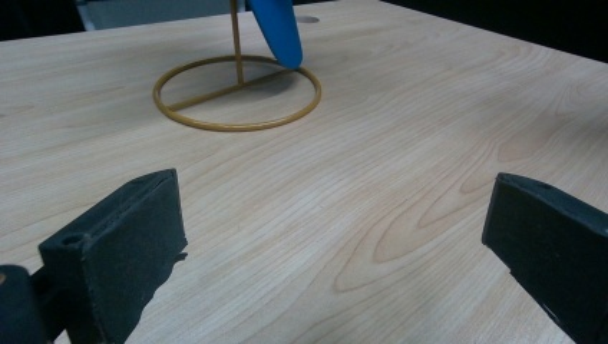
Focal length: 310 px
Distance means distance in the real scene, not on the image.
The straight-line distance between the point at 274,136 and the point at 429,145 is 12 cm.
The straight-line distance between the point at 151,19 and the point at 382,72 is 157 cm.
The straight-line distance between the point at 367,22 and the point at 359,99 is 30 cm.
